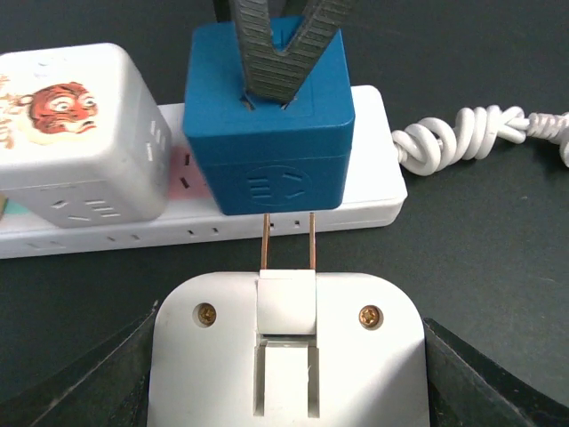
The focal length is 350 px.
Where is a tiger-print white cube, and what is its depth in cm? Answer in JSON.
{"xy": [81, 133], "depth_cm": 12.1}
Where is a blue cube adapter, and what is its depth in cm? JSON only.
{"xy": [268, 133], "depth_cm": 11.7}
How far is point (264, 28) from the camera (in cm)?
10.3
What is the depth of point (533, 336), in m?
0.162
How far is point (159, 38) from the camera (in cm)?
27.2
